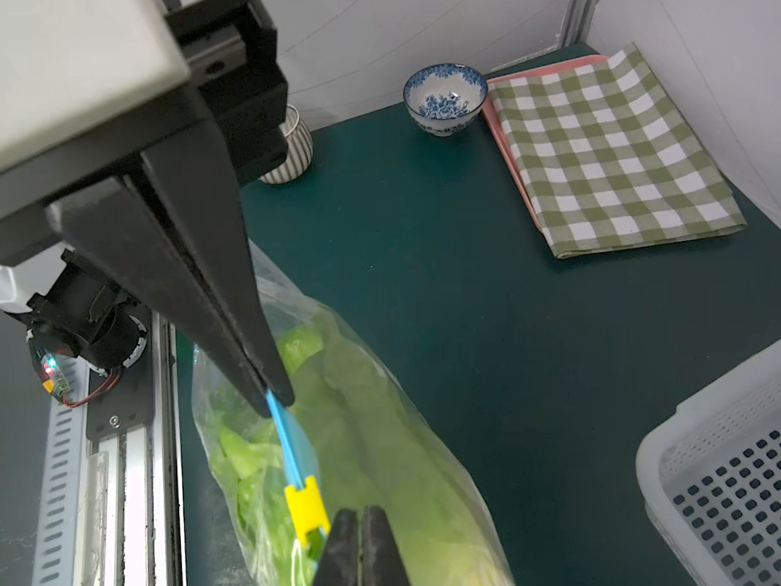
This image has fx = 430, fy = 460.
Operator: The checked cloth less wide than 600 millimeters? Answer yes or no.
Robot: Yes
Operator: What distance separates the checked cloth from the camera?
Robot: 574 millimeters
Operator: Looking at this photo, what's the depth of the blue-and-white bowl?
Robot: 669 millimeters
